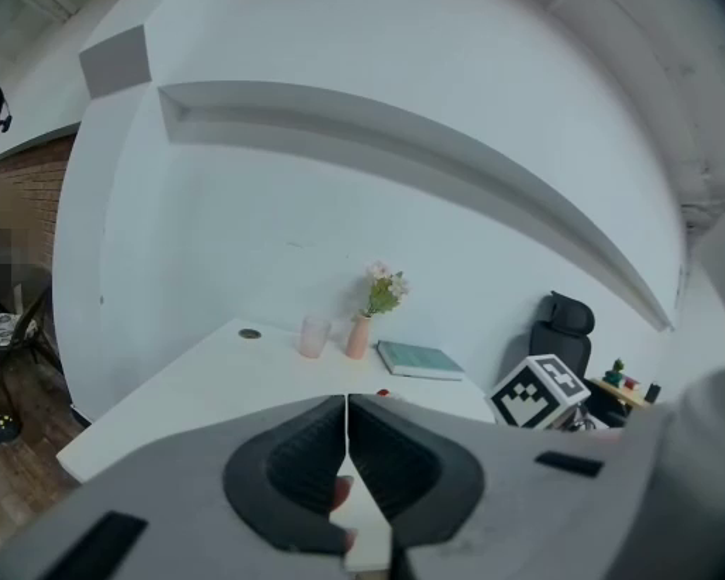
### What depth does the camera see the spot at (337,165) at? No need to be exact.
63 centimeters.

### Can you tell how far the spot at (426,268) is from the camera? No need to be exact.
73 centimeters.

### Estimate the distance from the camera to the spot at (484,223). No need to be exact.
74 centimeters.

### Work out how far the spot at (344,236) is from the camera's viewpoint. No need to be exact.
67 centimeters.

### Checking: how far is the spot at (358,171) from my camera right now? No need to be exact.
65 centimeters.

